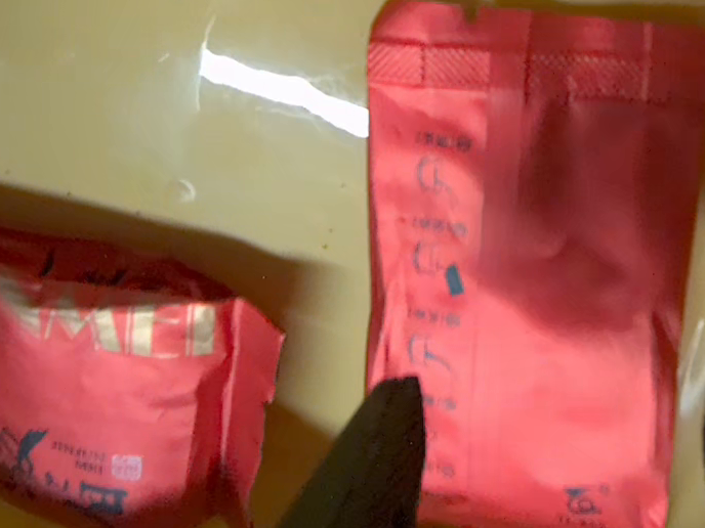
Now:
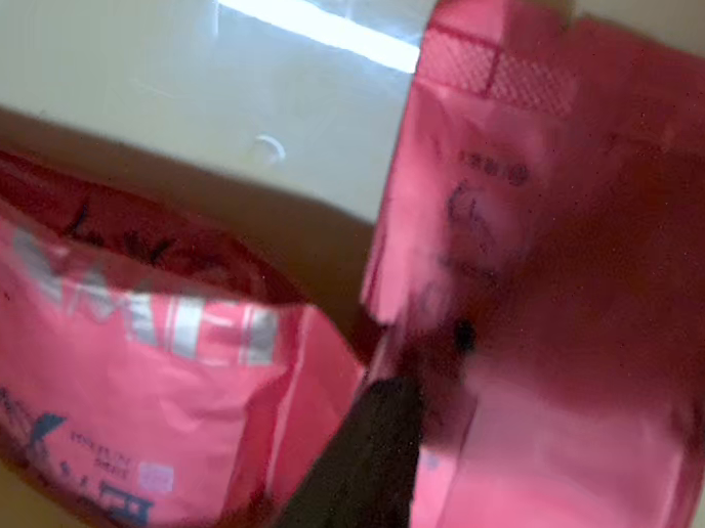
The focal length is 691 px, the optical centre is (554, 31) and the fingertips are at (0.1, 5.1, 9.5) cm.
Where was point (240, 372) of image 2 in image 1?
[189, 362]
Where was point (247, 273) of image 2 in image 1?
[186, 284]
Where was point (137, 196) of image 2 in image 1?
[93, 241]
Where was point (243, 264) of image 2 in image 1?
[182, 279]
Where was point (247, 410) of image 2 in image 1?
[197, 395]
